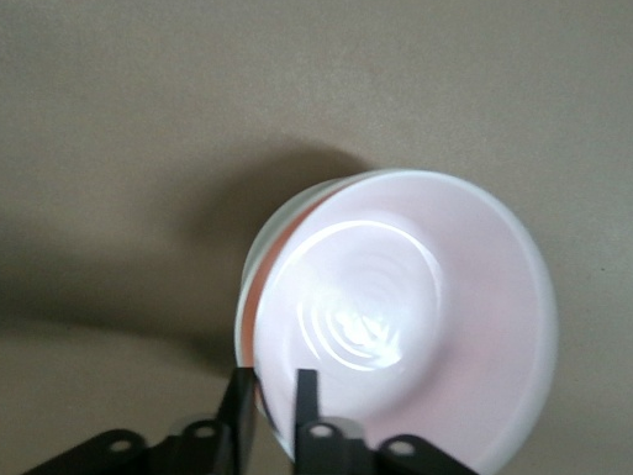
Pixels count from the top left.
Q: Now determine: the surface at (549, 249) or the pink bowl seen at (413, 318), which is farther from the camera?
A: the surface at (549, 249)
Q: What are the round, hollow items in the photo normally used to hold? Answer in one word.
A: Food
Q: Quick one: depth of the surface at (511, 140)?
A: approximately 23.5 cm
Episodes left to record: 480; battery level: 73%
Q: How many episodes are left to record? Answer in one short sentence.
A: There are 480 episodes left to record.
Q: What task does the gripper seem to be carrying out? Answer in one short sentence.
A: It seems to be handling nested bowls by the rim, either stacking or unstacking them.
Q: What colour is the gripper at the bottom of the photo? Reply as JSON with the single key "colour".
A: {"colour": "black"}
Q: need distance the surface at (437, 283) to the pink bowl seen at (413, 318)
A: approximately 1.9 cm
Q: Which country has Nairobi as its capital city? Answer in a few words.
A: Kenya, in East Africa
